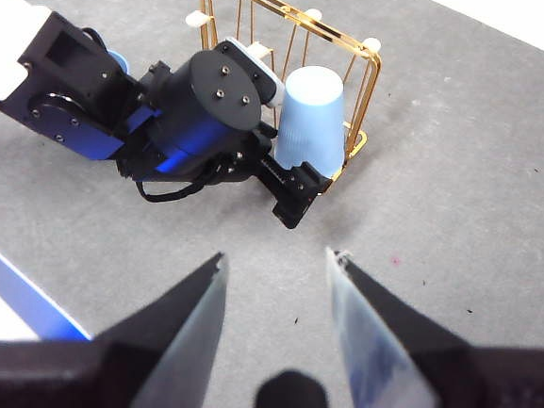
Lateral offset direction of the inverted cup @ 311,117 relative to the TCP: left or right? That's right.
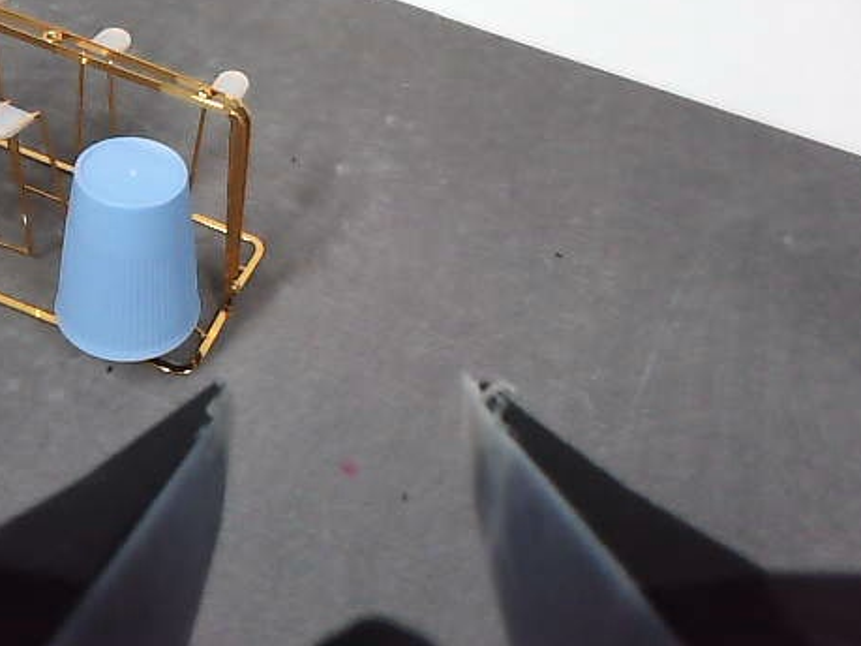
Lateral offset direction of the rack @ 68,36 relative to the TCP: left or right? That's left.
